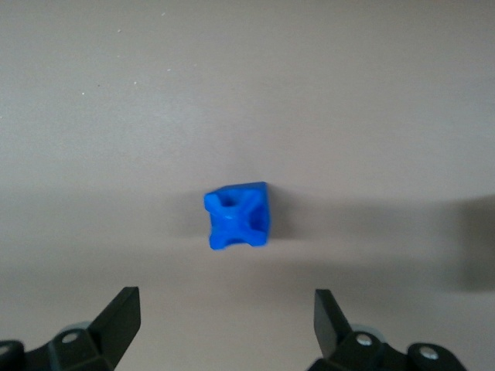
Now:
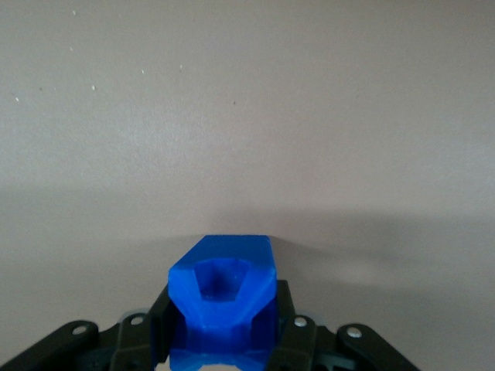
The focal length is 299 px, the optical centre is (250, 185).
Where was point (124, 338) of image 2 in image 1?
on the gripper
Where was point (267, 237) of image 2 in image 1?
[264, 182]
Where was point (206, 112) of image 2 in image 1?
[216, 96]
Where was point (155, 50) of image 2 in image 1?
[177, 53]
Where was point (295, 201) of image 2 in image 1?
[280, 155]
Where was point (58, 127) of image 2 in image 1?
[112, 111]
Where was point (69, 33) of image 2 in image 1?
[116, 44]
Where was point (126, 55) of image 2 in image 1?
[157, 58]
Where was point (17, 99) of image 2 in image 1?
[83, 93]
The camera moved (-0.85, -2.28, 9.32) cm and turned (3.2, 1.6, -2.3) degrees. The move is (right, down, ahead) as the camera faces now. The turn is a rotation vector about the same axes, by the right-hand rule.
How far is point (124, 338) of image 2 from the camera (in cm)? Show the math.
In image 1: it moves with the camera, so can't triangulate
Depth: about 9.5 cm
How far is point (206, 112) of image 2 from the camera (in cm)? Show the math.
In image 1: (216, 96)
Lens distortion: small
With the camera's turn undone = (216, 96) rotated by (-3.2, -1.6, 2.3) degrees = (211, 112)
Disparity in x = 211 - 206 = 5 px, too small to triangulate
Depth: about 20.9 cm
